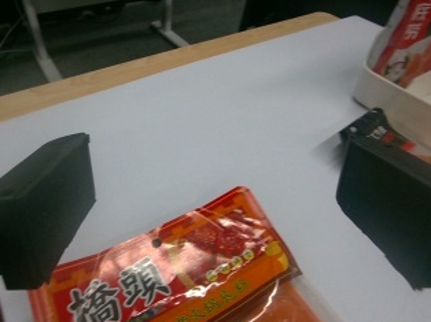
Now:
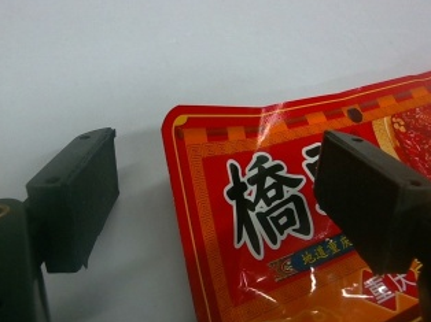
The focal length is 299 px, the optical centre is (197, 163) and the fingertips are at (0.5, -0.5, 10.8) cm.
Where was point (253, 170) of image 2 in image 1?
[89, 290]
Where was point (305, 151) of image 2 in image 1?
[121, 273]
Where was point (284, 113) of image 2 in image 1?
[112, 253]
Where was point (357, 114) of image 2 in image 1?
[158, 242]
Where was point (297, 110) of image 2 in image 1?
[120, 249]
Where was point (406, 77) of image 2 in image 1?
[192, 210]
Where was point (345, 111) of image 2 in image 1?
[150, 242]
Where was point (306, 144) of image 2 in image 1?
[122, 268]
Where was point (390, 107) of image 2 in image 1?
[179, 232]
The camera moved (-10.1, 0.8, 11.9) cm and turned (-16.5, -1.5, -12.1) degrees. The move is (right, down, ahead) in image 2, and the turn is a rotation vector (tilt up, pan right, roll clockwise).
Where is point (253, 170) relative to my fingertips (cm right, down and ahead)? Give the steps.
Same point in image 1: (89, 290)
Lens distortion: small
Corrected for the turn = (89, 290) rotated by (16.5, 1.5, 12.1) degrees = (91, 175)
Parallax in x = 91 − 253 = -162 px
Pixels from centre = 91 − 197 = -106 px
Depth = (focal length × move right − pixels from centre × move ahead) ÷ parallax = (299 × (-10.1) − (-106) × 11.9) ÷ (-162) = (-3019.9 − (-1261.4)) ÷ (-162) = -1758.5 ÷ (-162) = 10.9 cm
Right of the camera = (x − centre x) × depth ÷ focal length = (253 − 197) × 10.9 ÷ 299 = 2.0 cm
Down from the camera = (y − centre y) × depth ÷ focal length = (170 − 163) × 10.9 ÷ 299 = 0.3 cm
From the fingertips = (right, down, depth) − fingertips = (2.0, 0.3, 10.9) − (0.5, -0.5, 10.8) = (1.5, 0.8, 0.1) cm
Would closing now pinch that exact spot? yes
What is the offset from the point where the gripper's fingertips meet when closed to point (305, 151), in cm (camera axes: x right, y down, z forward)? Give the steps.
Same point in image 1: (121, 273)
Lens distortion: small
Corrected for the turn = (121, 273) rotated by (16.5, 1.5, 12.1) degrees = (122, 166)
Parallax in x = 122 − 305 = -183 px
Pixels from centre = 122 − 197 = -75 px
Depth = (focal length × move right − pixels from centre × move ahead) ÷ parallax = (299 × (-10.1) − (-75) × 11.9) ÷ (-183) = (-3019.9 − (-892.5)) ÷ (-183) = -2127.4 ÷ (-183) = 11.6 cm
Right of the camera = (x − centre x) × depth ÷ focal length = (305 − 197) × 11.6 ÷ 299 = 4.2 cm
Down from the camera = (y − centre y) × depth ÷ focal length = (151 − 163) × 11.6 ÷ 299 = -0.5 cm
From the fingertips = (right, down, depth) − fingertips = (4.2, -0.5, 11.6) − (0.5, -0.5, 10.8) = (3.7, 0.0, 0.8) cm
Would closing now pinch that exact spot? maybe
